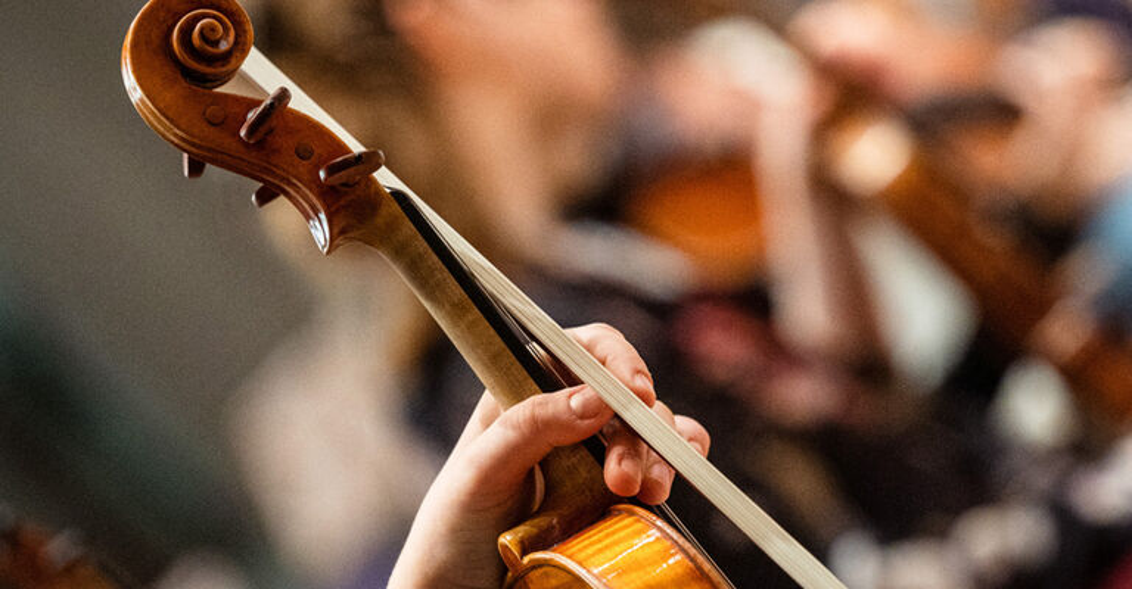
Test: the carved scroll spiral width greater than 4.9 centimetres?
nope
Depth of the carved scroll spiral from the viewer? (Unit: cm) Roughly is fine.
54 centimetres
